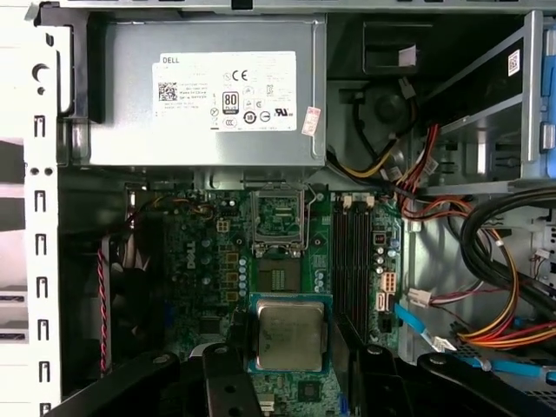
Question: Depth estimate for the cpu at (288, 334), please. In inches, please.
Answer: 6.1 in

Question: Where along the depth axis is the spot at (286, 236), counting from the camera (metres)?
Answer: 0.327 m

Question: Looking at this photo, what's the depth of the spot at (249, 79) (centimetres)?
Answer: 18.5 cm

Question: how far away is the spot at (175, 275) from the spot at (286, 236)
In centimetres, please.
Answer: 11.3 cm

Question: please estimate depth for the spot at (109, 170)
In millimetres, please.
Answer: 223 mm

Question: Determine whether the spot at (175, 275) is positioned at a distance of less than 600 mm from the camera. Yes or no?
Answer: yes

